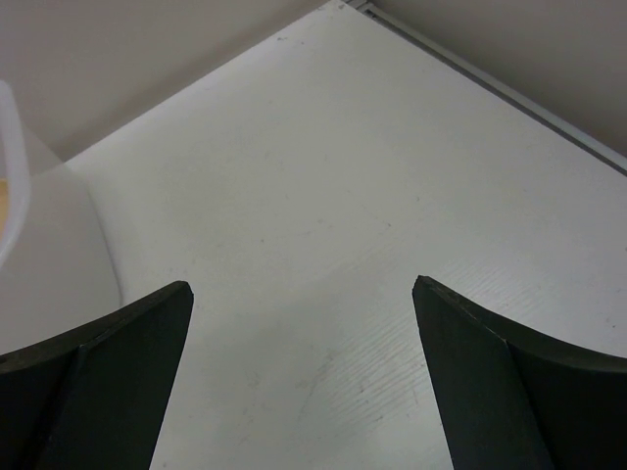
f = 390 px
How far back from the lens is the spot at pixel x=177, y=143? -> 50.6 cm
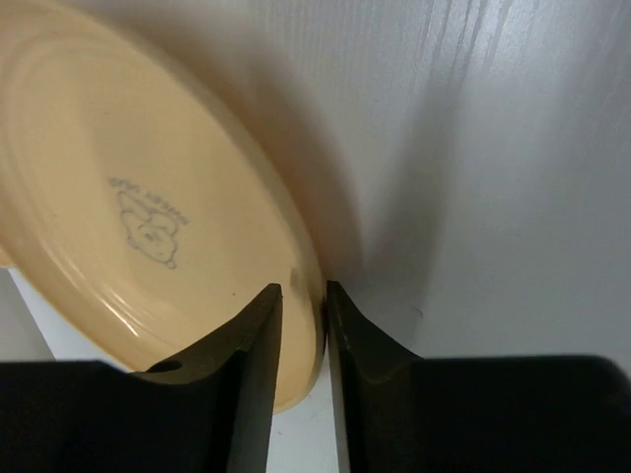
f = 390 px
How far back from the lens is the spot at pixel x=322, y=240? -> 14.6 cm
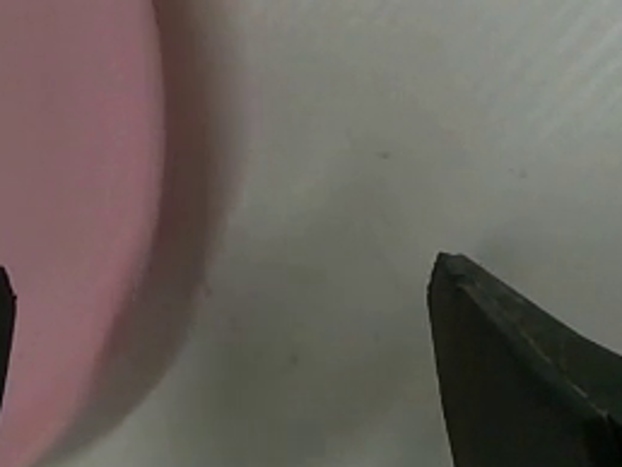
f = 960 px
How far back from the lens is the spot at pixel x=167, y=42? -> 18.7 cm
